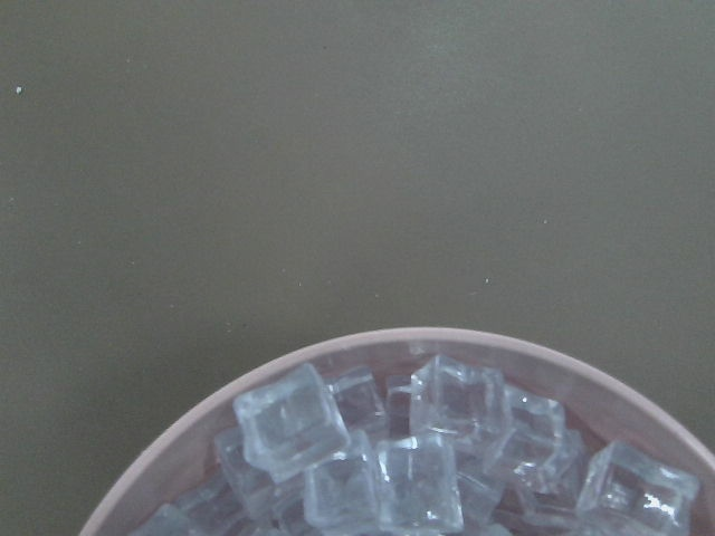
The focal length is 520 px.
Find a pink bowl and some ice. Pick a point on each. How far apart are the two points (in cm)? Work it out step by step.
Pink bowl: pixel (604, 407), depth ~ 22.3 cm
Ice: pixel (292, 423), depth ~ 16.1 cm
Difference in the image plane ~ 12.7 cm
Depth difference = 22.3 - 16.1 = 6.2 cm
Distance = sqrt(difference in the image plane**2 + depth difference**2) = sqrt(12.7**2 + 6.2**2) = 14.1 cm
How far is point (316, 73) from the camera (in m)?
0.271
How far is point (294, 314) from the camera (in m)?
0.241
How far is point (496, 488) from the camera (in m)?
0.167
